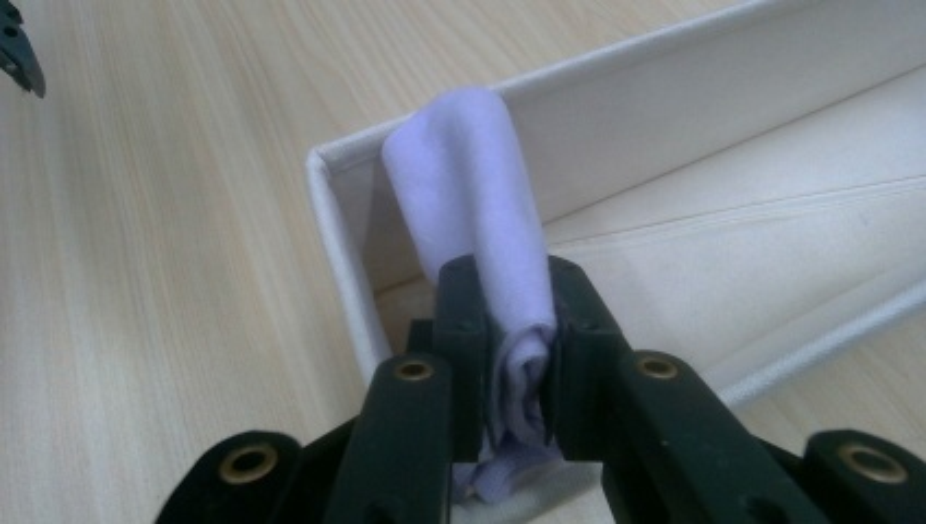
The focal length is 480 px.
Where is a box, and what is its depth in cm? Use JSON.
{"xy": [723, 136], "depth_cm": 22.9}
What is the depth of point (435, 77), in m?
0.274
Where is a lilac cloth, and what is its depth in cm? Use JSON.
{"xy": [450, 151], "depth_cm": 10.4}
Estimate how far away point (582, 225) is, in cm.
22.6
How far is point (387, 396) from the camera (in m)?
0.063
